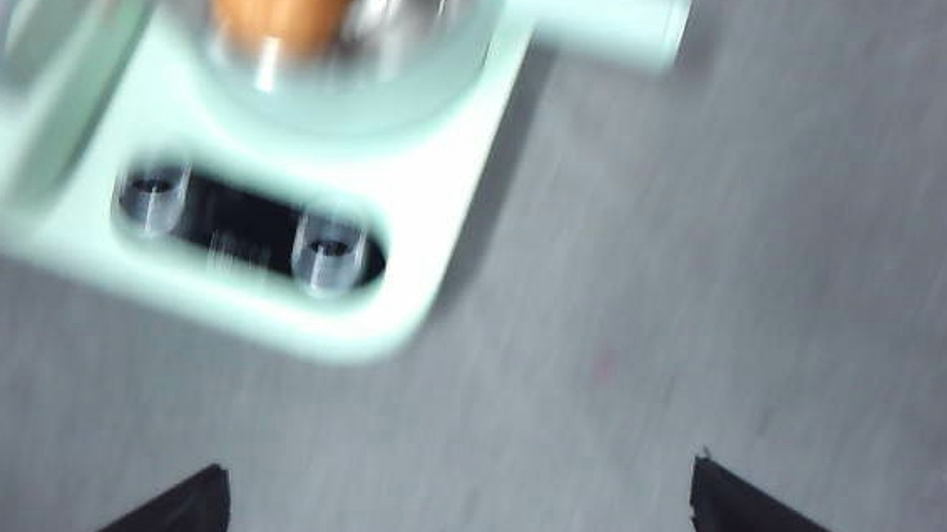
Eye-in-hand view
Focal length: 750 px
(1) Hand placement for shoving the mint green steamer away from the gripper: right or left side of it, from the camera's view?
Solution: Right
(2) To approach the mint green steamer from its side facing toward the gripper, should you come in from the right or left, in the camera's view?
Solution: Right
